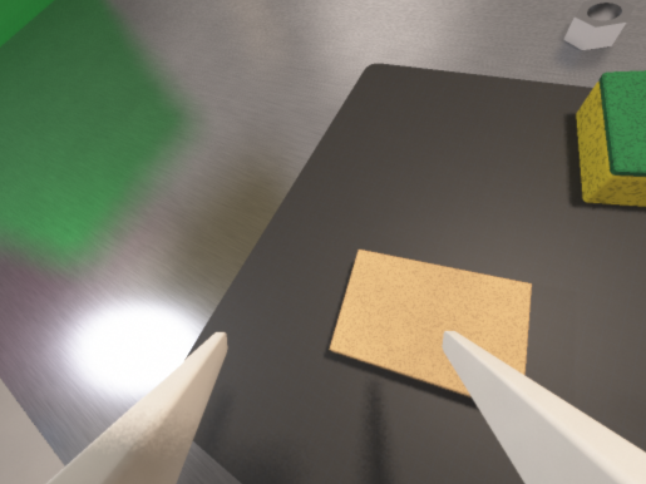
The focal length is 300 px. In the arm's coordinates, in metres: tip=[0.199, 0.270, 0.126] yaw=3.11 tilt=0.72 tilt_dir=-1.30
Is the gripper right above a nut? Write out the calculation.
Nut: at (598, 30)
Where the gripper would land if lowered vertically: (359, 358)
Offset right in the image ≈ 0.228 m
Offset up in the image ≈ 0.264 m
Image right, in the arm's axes = (cos(yaw), sin(yaw)) = (cos(3.11), sin(3.11)) = (-1.000, 0.032)
Image up, in the arm's axes = (-sin(yaw), cos(yaw)) = (-0.032, -1.000)
Move = offset right × image right + offset up × image up = 0.228 × (-1.000, 0.032) + 0.264 × (-0.032, -1.000) = (-0.236, -0.257) m
Goal = tip + move = (0.199, 0.270) + (-0.236, -0.257) = (-0.037, 0.013) m
Length of the move = √((-0.236)² + (-0.257)²) = 0.349 m
Lined up (within 0.02 m)? 0.349 ≥ 0.02, so no
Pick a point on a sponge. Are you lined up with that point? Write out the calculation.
Sponge: at (625, 139)
Where the gripper would land if lowered vertically: (359, 358)
Offset right in the image ≈ 0.183 m
Offset up in the image ≈ 0.127 m
Image right, in the arm's axes = (cos(yaw), sin(yaw)) = (cos(3.11), sin(3.11)) = (-1.000, 0.032)
Image up, in the arm's axes = (-sin(yaw), cos(yaw)) = (-0.032, -1.000)
Move = offset right × image right + offset up × image up = 0.183 × (-1.000, 0.032) + 0.127 × (-0.032, -1.000) = (-0.187, -0.121) m
Goal = tip + move = (0.199, 0.270) + (-0.187, -0.121) = (0.012, 0.149) m
Length of the move = √((-0.187)² + (-0.121)²) = 0.223 m
Lined up (within 0.02 m)? 0.223 ≥ 0.02, so no
